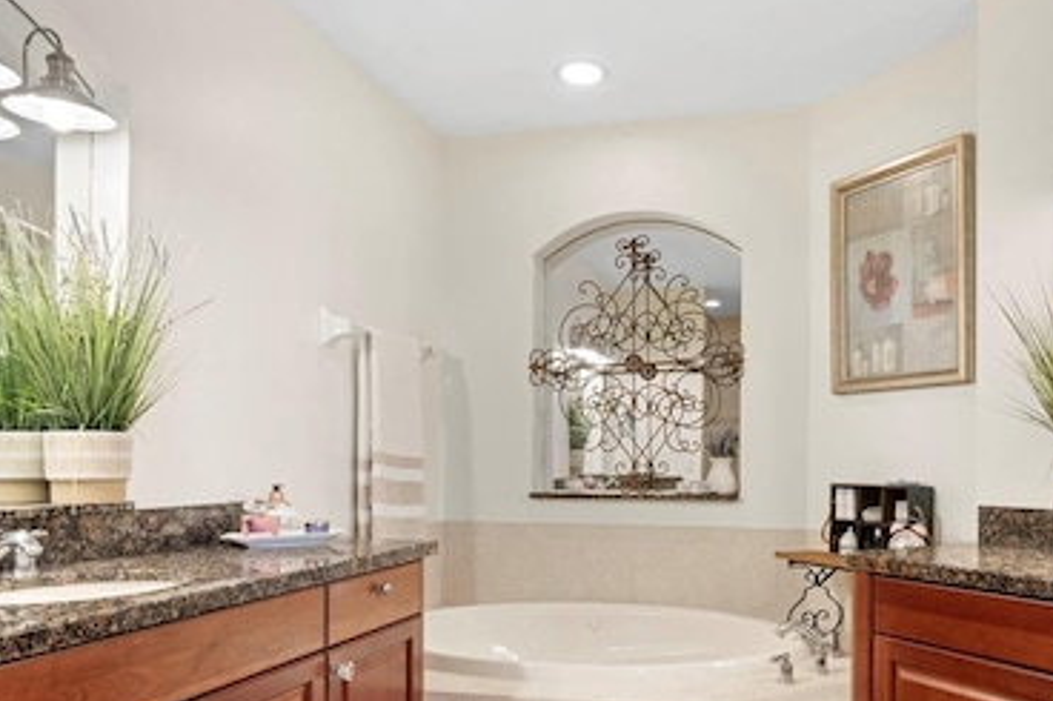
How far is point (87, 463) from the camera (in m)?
1.768
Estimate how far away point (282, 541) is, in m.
2.134
